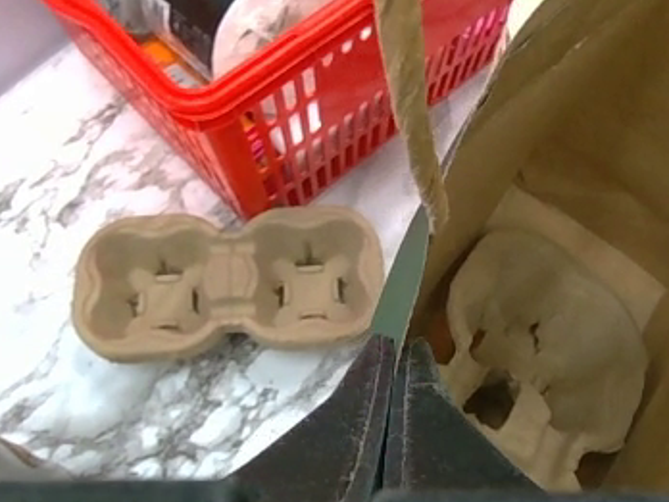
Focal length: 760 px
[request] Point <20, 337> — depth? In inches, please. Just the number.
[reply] 23.6
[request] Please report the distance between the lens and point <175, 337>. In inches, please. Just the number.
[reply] 20.9
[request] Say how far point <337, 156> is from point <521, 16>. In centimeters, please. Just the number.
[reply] 18.8
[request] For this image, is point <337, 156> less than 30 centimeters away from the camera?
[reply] nope
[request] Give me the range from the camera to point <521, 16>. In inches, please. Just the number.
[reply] 18.3
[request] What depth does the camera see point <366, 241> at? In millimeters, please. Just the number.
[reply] 555
